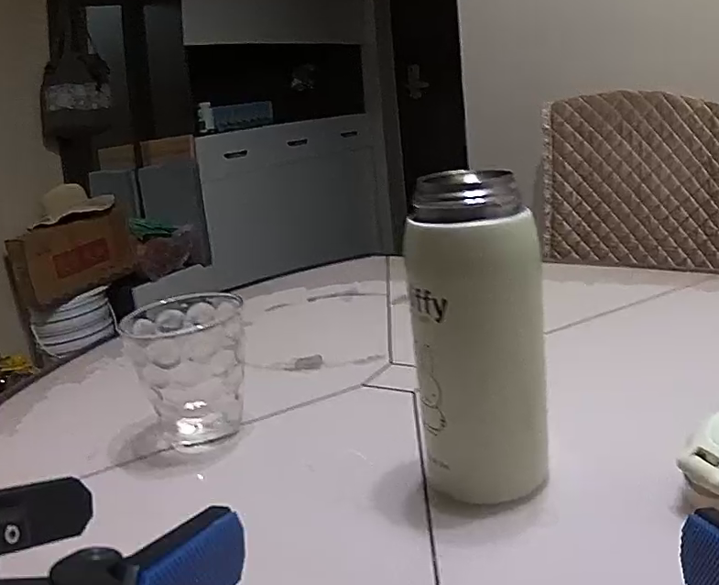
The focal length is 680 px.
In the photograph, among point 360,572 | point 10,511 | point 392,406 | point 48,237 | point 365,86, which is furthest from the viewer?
point 365,86

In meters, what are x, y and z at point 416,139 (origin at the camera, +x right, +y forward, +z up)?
(0.279, 3.478, 0.792)

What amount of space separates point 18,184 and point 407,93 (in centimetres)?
197.3

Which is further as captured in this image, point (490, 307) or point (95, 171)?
point (95, 171)

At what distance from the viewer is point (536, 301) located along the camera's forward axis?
1.059 feet

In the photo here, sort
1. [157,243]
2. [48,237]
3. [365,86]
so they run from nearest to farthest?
1. [48,237]
2. [157,243]
3. [365,86]

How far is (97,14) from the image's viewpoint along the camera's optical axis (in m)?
2.50

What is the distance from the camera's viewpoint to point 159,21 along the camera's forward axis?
2528 millimetres

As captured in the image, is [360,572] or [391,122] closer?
[360,572]

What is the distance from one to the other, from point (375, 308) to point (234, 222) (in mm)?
2091

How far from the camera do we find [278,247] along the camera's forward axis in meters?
2.90

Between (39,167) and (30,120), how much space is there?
185mm

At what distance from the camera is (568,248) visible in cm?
141.8

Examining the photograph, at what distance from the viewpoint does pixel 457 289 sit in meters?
0.31

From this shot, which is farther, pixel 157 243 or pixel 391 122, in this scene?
pixel 391 122

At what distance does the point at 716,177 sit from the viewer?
122.5 cm

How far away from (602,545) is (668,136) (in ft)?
3.88

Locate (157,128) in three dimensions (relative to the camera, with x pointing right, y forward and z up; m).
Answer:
(-0.832, 2.661, 0.670)

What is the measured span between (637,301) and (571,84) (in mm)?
1007

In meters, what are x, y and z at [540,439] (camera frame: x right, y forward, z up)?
(0.094, 0.341, -0.076)

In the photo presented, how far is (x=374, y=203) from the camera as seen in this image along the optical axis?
3.43 meters

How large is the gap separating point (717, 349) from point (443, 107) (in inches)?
118.15

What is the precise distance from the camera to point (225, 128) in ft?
9.30
